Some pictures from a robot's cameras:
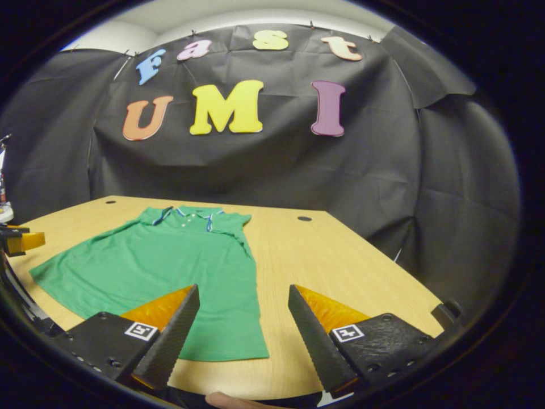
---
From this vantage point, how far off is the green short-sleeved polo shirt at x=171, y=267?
roughly 270 mm
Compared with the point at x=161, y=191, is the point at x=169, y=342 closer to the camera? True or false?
true
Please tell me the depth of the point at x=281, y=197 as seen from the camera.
roughly 816 mm
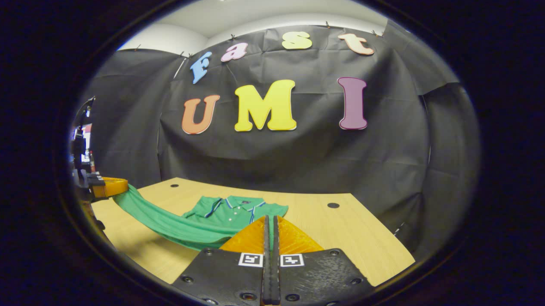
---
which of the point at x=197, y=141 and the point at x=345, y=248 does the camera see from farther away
the point at x=197, y=141
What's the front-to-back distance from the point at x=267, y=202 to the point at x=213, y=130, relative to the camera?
roughly 255 mm
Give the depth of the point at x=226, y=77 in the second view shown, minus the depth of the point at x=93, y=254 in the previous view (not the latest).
543 mm
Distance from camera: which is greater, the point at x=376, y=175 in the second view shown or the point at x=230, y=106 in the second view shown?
the point at x=230, y=106 in the second view shown
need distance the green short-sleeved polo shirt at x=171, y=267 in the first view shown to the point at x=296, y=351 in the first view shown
roughly 252 mm
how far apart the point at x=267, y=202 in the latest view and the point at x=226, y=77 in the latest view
roughly 873 mm
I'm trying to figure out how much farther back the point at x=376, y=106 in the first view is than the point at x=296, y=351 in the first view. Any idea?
roughly 547 mm
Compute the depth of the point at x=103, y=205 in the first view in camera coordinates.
roughly 576 mm
